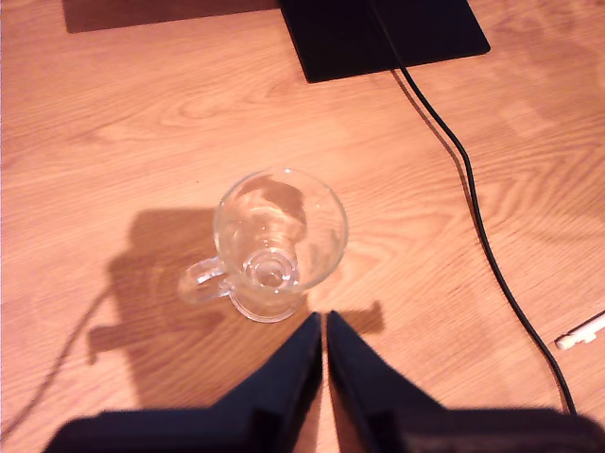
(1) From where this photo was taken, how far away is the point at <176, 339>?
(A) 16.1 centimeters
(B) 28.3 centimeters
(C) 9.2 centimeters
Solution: (B)
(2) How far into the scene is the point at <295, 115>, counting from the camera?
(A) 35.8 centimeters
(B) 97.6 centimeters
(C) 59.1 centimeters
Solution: (A)
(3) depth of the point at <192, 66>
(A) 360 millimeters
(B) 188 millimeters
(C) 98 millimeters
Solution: (A)
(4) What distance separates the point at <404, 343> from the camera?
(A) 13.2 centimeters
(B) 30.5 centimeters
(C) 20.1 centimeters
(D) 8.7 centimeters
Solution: (B)
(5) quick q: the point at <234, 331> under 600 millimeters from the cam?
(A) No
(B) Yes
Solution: (B)
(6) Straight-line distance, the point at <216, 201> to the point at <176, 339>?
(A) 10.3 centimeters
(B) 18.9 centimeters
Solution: (A)
